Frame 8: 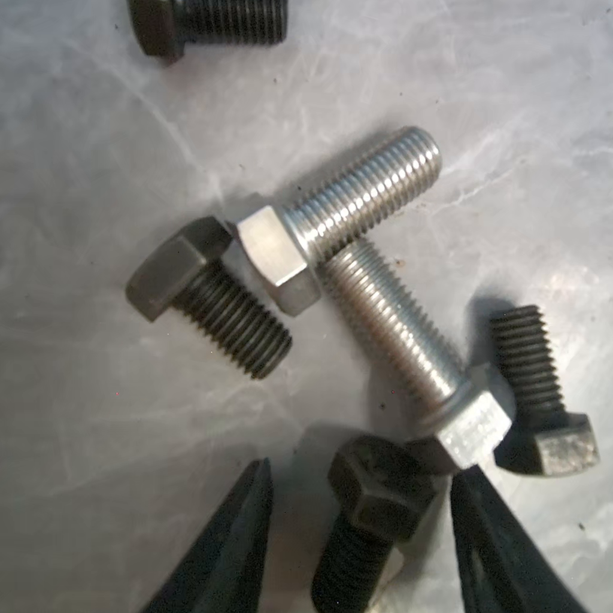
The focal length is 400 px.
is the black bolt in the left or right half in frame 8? left
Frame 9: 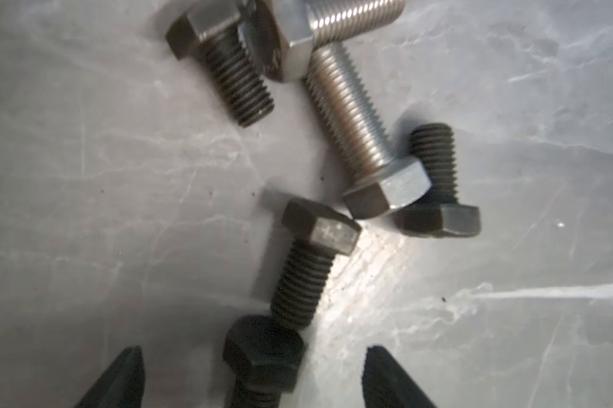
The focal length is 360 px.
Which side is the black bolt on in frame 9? right
